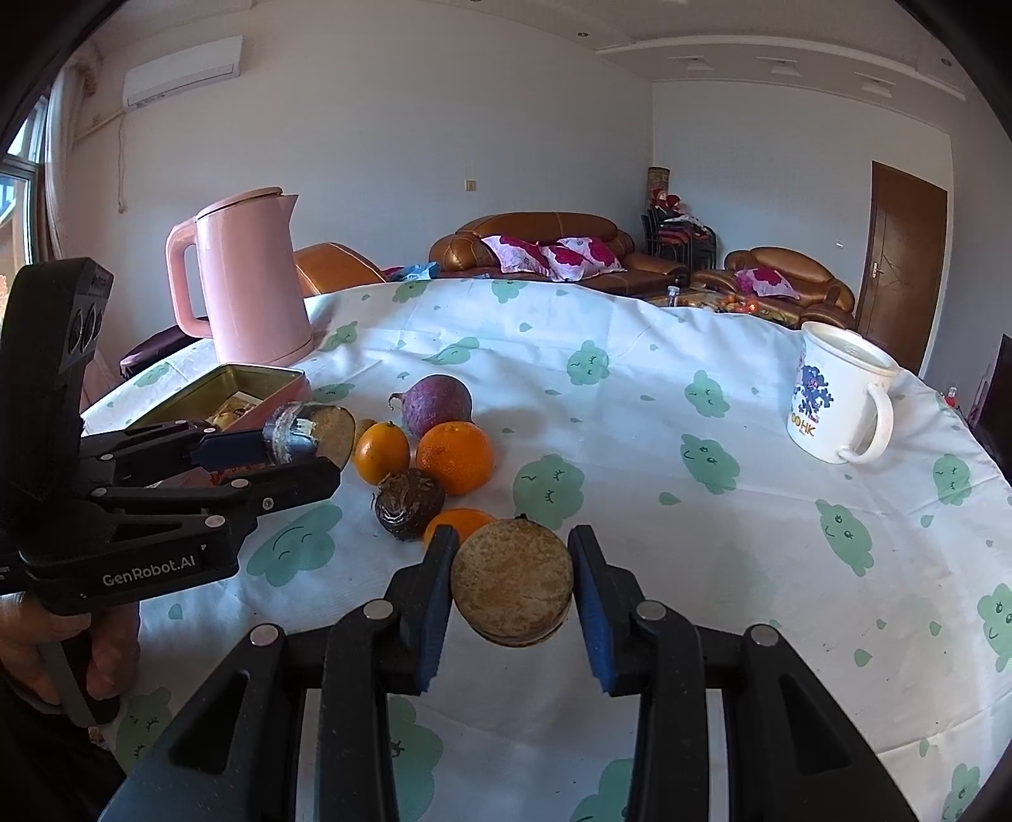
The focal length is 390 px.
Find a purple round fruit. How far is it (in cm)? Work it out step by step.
Pixel: (437, 401)
Endpoints: (402, 414), (468, 392)
Span in pixels = √((468 - 402)² + (414 - 392)²) = 70 px
True span ≈ 4.7 cm
Depth = focal length · true span / span in pixels = 390 · 4.7 / 70 = 26.2 cm
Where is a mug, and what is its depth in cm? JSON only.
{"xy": [827, 389], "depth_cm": 22.5}
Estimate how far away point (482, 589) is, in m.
0.099
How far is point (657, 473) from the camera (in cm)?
24.3
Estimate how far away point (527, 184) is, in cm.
279.0
